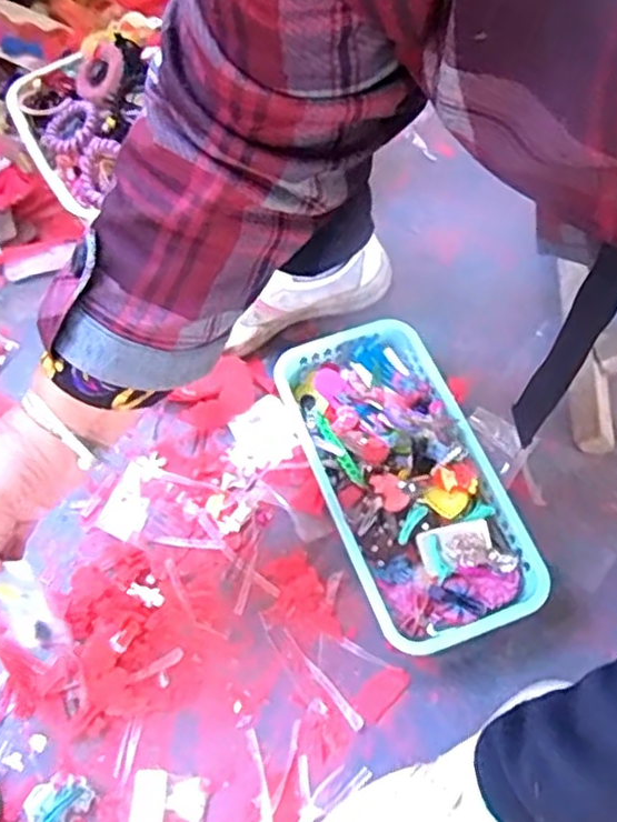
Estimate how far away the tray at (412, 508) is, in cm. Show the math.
Edge pixels: (344, 330), (480, 635)
Physical span: about 26.8 cm
Apparent span = sqrt((480 - 344)^2 + (635 - 330)^2) = 334 px
Focal length: about 740 px
Depth = focal length * physical span / apparent span = 740 * 26.8 / 334 = 59.4 cm
